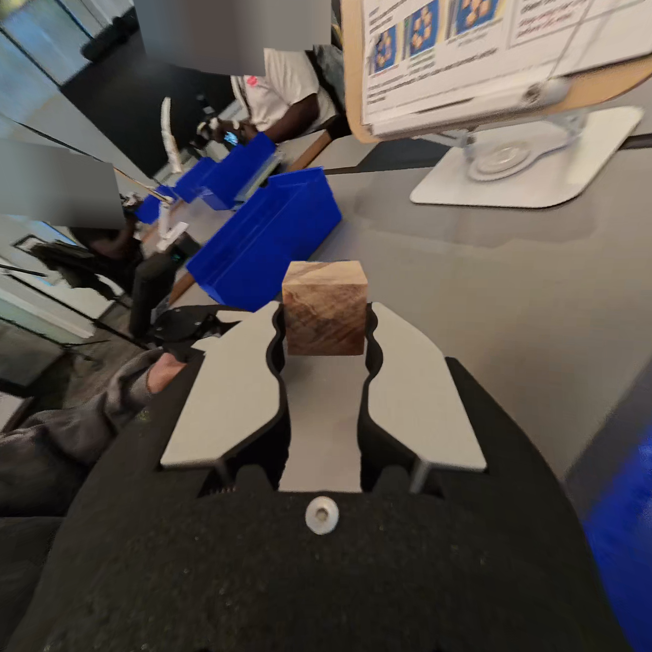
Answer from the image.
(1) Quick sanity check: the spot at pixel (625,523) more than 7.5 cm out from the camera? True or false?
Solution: true
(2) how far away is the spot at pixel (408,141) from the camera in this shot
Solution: 58.8 cm
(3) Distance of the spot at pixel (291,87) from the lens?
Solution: 108.9 cm
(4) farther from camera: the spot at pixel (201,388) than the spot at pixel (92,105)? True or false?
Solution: false
